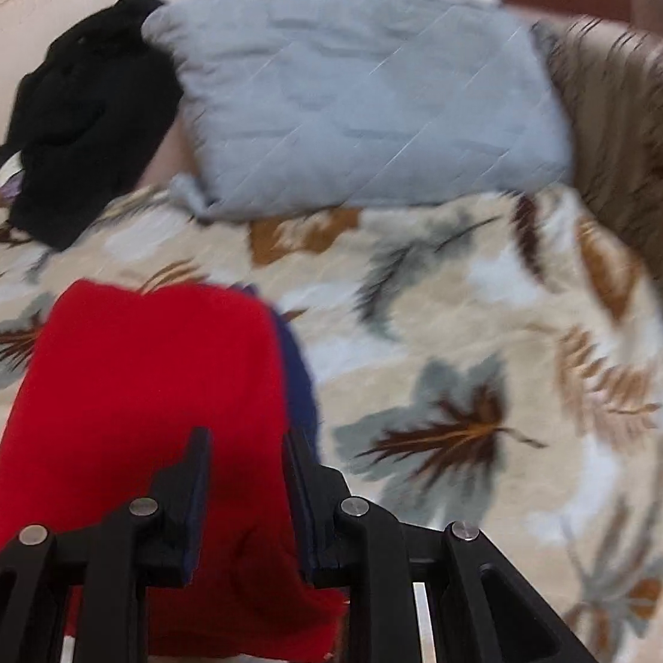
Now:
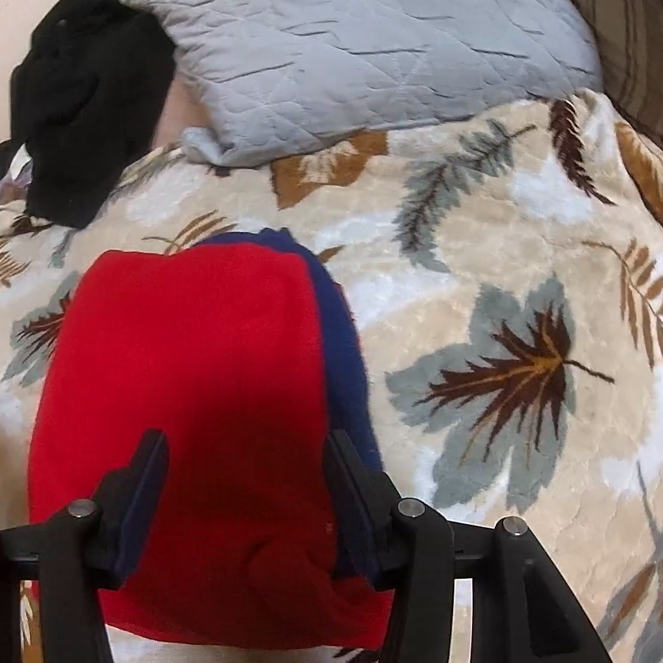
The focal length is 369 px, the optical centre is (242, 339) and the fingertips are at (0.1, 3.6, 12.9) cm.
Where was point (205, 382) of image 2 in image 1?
[176, 415]
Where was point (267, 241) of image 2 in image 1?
[241, 297]
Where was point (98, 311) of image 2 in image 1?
[72, 333]
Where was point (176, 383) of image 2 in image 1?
[148, 413]
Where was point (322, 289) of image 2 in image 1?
[287, 347]
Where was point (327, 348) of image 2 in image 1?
[287, 395]
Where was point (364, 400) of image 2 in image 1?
[316, 446]
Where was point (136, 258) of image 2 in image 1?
[111, 291]
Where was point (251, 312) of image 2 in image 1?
[220, 356]
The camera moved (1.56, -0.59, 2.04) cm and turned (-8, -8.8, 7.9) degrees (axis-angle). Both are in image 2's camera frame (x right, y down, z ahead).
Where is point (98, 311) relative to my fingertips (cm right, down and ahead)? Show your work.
Same point in image 1: (72, 333)
Lens distortion: too large to triangulate
Depth ≈ 22.2 cm
Right of the camera ≈ -9.2 cm
Down from the camera ≈ -1.8 cm
Offset = (right, down, depth) - fingertips = (-9.2, -1.8, 22.2) - (0.1, 3.6, 12.9) = (-9.3, -5.4, 9.3) cm
Between the fingers? no
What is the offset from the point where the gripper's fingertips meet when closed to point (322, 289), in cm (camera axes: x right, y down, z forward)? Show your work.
Same point in image 1: (287, 347)
Lens distortion: too large to triangulate
Depth ≈ 20.0 cm
Right of the camera = (x - centre x) × depth / focal length = (322 - 242) × 20.0 / 369 = 4.3 cm
Down from the camera = (y - centre y) × depth / focal length = (289 - 339) × 20.0 / 369 = -2.7 cm
Offset = (right, down, depth) - fingertips = (4.3, -2.7, 20.0) - (0.1, 3.6, 12.9) = (4.2, -6.3, 7.1) cm
Between the fingers? no
